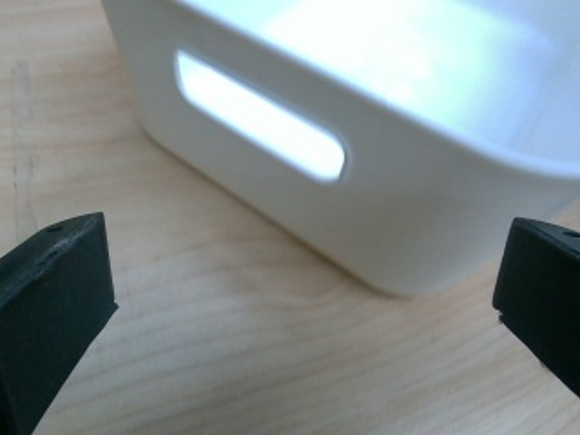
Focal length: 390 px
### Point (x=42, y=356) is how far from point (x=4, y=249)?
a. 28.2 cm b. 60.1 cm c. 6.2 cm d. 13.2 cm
d

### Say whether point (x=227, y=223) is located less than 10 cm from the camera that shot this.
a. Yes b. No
b

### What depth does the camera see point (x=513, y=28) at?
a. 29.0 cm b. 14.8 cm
a

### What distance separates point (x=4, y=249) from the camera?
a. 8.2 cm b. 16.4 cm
b

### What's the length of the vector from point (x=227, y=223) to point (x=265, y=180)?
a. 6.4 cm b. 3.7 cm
b

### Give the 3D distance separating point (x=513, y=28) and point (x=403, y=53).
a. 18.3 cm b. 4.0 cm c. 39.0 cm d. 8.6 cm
d

